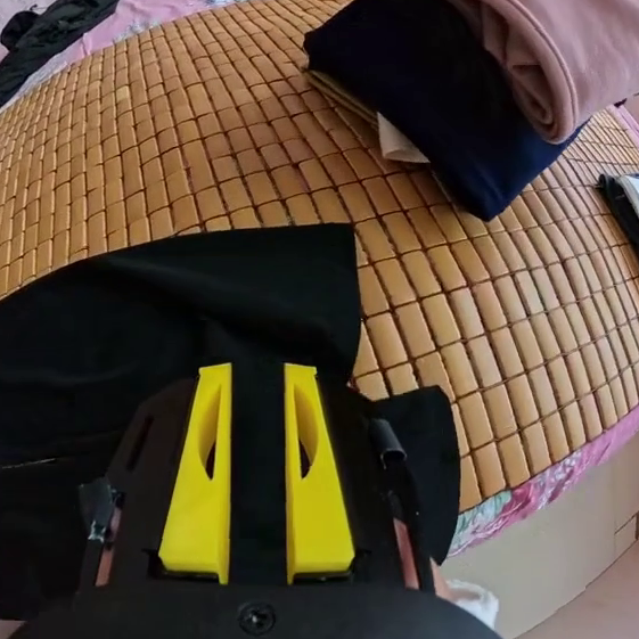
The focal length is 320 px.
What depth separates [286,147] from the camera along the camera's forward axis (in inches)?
11.75

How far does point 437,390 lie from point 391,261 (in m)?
0.106

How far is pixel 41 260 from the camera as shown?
0.258m

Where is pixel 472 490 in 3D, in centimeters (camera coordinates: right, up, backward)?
(12.1, -12.2, -20.7)

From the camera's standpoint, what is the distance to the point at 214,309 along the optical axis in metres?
0.229

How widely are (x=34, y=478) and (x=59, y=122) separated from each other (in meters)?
0.501

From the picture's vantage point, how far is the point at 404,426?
0.214 m

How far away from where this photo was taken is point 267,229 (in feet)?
0.857

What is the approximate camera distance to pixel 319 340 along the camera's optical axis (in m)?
0.229

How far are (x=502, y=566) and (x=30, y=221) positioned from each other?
121.5 centimetres

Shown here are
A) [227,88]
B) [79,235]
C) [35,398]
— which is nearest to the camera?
[35,398]

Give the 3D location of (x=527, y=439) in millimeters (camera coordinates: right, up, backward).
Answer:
(173, -88, -221)

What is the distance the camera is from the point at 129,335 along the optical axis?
0.226 m

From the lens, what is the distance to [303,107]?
32.3cm

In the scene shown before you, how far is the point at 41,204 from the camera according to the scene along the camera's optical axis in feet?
0.929

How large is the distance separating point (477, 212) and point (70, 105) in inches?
22.69

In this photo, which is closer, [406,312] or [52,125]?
[406,312]

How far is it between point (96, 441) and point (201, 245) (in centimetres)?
18.5

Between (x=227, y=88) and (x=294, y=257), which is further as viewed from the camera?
(x=227, y=88)

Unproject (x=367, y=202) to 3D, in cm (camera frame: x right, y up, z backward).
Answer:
(4.4, 10.3, -27.6)

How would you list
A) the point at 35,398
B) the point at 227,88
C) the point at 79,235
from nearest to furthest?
the point at 35,398 < the point at 79,235 < the point at 227,88

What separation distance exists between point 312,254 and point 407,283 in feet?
0.256

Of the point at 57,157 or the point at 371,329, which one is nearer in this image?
the point at 371,329
